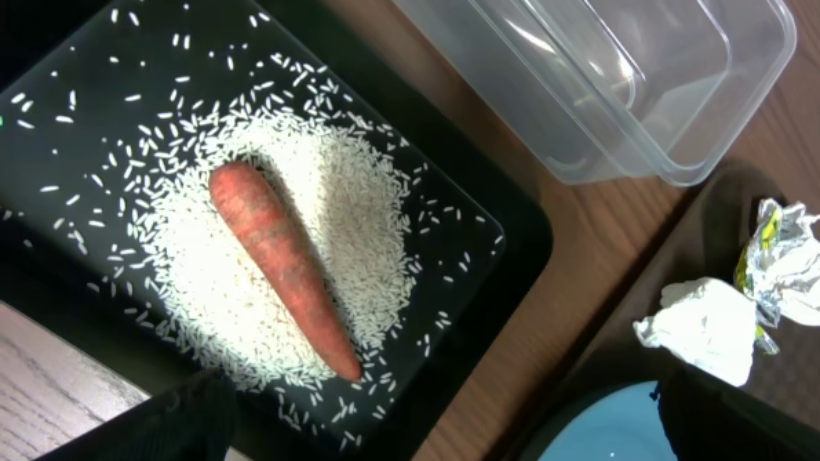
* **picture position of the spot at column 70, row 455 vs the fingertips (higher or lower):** lower
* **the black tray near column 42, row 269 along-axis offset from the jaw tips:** 11cm
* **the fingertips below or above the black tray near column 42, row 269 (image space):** below
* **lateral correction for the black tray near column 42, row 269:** left
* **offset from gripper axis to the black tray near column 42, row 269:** 19cm to the left; 4cm down
